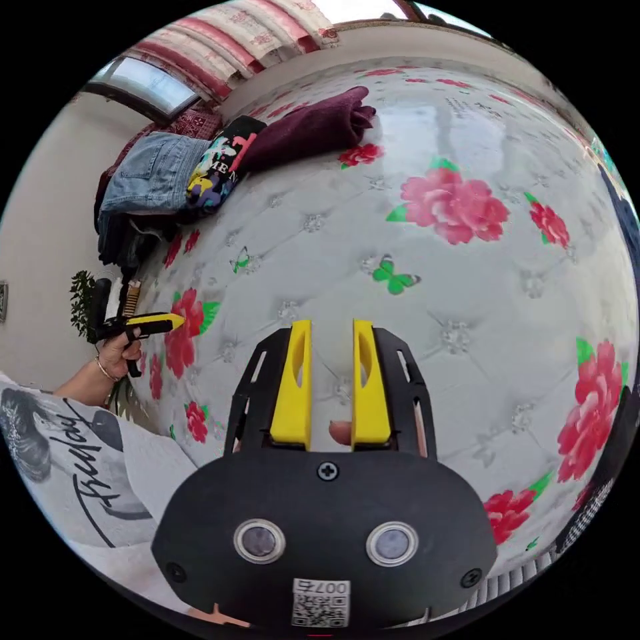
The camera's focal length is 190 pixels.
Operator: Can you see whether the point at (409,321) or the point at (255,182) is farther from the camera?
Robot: The point at (255,182)
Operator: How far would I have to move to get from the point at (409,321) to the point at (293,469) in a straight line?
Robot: 20.4 centimeters
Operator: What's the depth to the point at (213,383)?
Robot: 32.9 centimeters
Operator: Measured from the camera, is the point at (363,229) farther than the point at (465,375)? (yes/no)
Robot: Yes
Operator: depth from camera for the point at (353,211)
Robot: 26.7 centimeters
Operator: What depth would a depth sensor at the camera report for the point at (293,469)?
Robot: 4.5 centimeters
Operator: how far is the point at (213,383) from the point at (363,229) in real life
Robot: 38.6 centimeters
